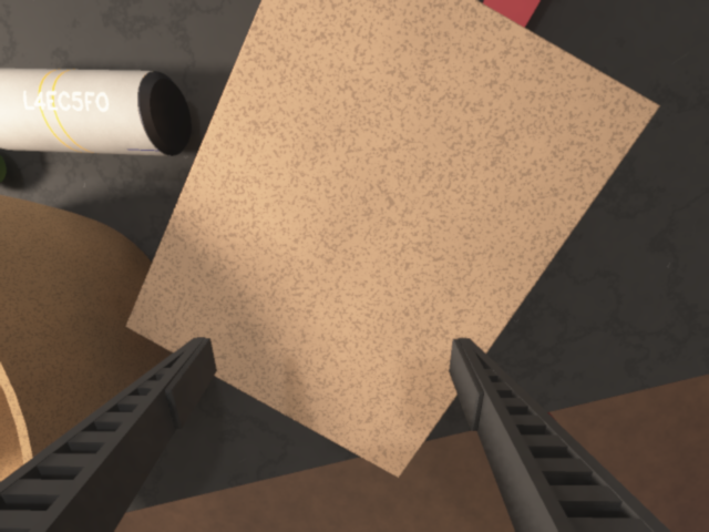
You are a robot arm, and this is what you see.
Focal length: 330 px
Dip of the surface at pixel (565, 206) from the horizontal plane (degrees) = 0
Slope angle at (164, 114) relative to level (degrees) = 90
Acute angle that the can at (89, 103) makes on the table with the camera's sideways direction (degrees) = 3
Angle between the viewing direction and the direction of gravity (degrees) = 12
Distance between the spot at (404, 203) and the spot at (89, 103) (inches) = 8
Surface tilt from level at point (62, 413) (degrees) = 89
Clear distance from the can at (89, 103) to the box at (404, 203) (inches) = 2
